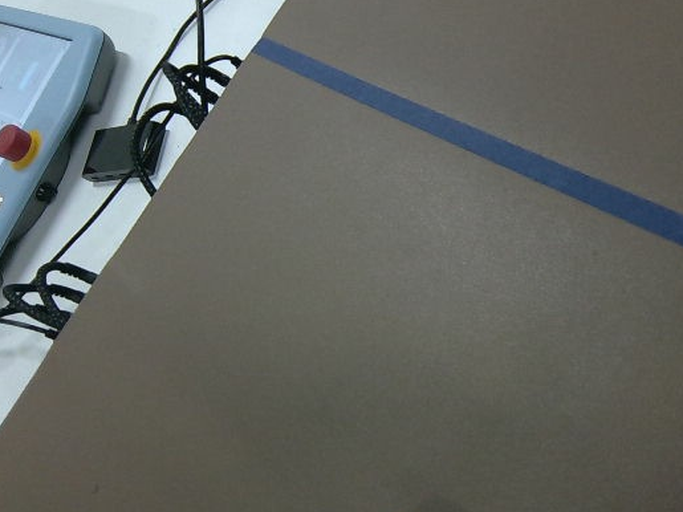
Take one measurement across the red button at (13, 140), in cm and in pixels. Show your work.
Physical size ~ 2.9 cm
Edge pixels: (13, 125), (13, 161)
Apparent size = 161 - 125 = 36 px
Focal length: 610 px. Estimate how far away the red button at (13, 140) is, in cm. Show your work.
Distance from the camera = focal length * physical size / apparent size = 610 * 2.9 / 36 = 49.1 cm
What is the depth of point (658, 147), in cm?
21.9
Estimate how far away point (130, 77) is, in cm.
54.8
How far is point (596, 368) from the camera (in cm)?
20.3
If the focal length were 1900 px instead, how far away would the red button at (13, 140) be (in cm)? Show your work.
Distance from the camera = focal length * physical size / apparent size = 1900 * 2.9 / 36 = 153.1 cm
